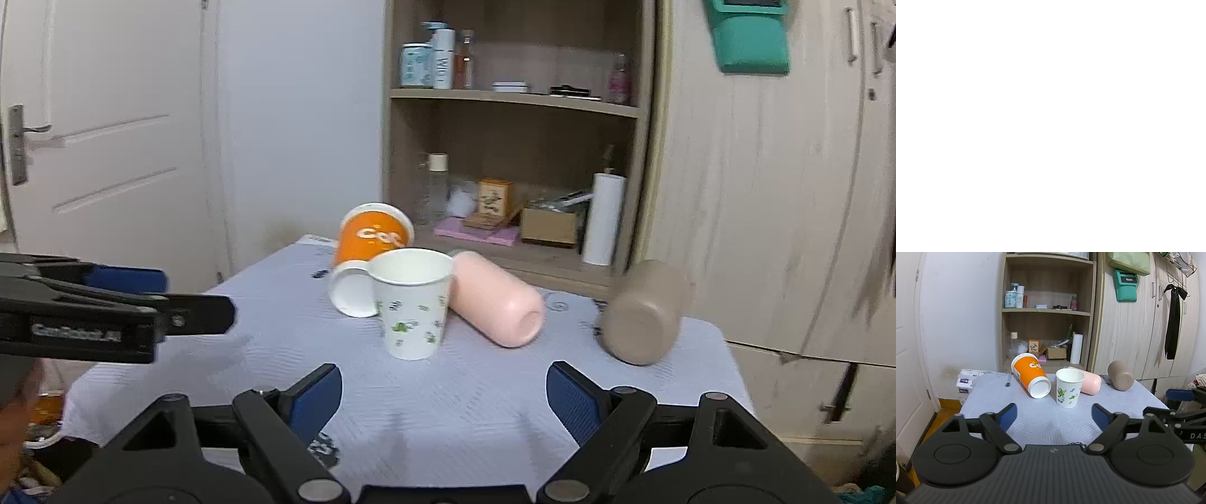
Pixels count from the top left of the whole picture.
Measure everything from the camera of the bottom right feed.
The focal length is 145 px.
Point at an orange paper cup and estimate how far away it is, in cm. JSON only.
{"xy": [1030, 376], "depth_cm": 36.8}
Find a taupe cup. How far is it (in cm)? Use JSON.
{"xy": [1121, 378], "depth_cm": 42.0}
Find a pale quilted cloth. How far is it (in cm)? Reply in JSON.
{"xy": [1043, 422], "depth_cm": 29.3}
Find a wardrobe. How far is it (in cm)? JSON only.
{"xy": [1138, 329], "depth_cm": 71.1}
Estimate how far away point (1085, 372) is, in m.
0.41
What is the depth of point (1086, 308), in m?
0.77
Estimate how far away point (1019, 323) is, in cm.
93.6
